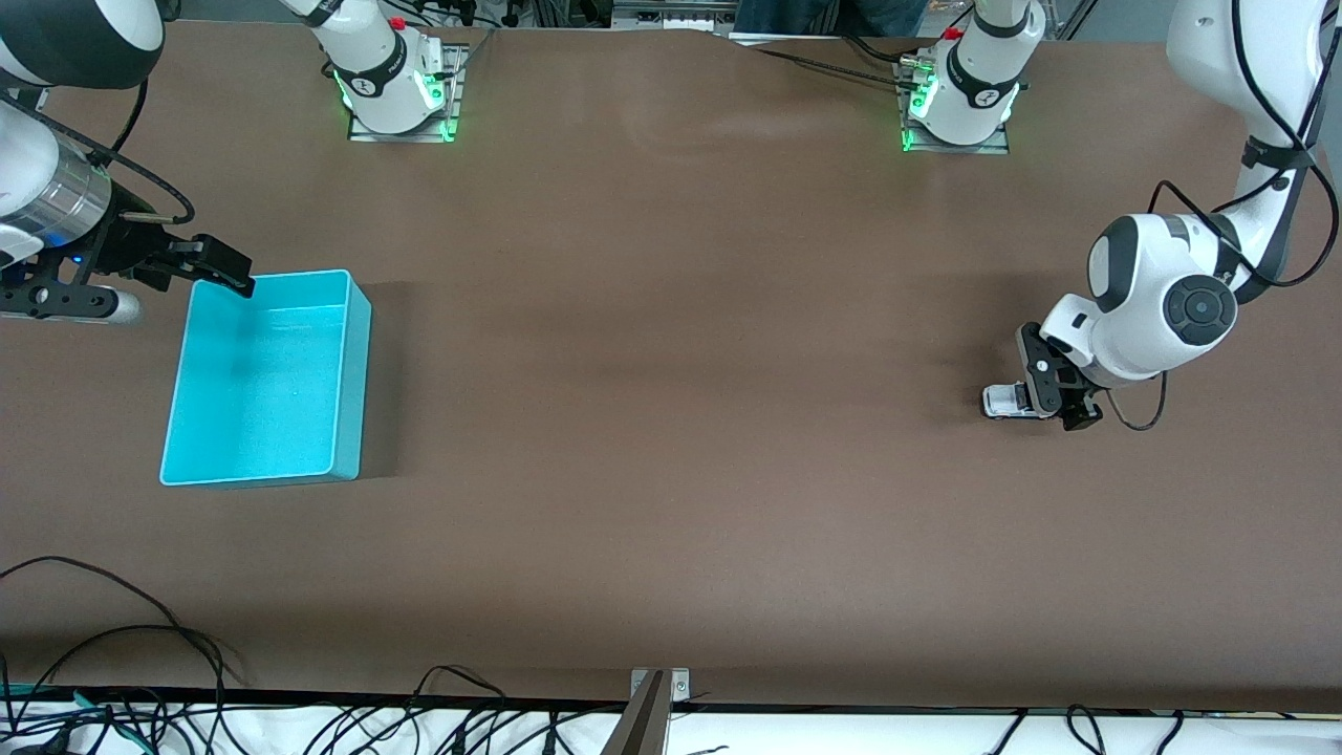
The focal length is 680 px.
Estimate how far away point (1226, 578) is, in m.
1.010
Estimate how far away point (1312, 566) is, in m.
1.016
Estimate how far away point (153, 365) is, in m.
1.114
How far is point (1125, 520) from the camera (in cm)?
103.4
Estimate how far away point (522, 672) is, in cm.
96.6
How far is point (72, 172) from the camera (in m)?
0.514
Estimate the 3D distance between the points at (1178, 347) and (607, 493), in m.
0.736
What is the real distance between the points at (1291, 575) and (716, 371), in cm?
90.4
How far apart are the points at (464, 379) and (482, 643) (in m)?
0.404
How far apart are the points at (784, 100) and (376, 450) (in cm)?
93.0
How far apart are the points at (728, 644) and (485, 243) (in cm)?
76.2
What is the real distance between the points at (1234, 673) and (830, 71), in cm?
116.0
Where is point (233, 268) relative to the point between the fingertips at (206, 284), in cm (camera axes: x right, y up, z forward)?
6.4, 0.8, -5.5
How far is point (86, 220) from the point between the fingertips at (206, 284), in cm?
19.2
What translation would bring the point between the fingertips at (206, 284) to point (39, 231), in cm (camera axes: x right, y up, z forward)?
1.6, 1.2, -20.8
